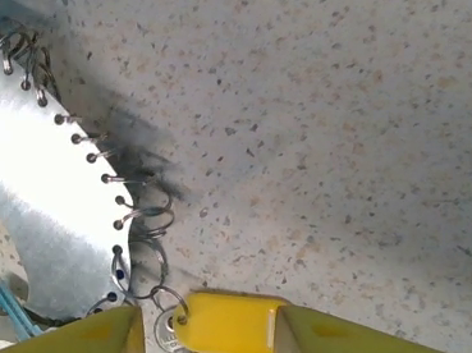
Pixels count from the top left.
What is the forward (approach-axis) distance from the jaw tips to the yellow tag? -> around 7.2 centimeters
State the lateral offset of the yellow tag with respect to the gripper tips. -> right 0.8 centimeters
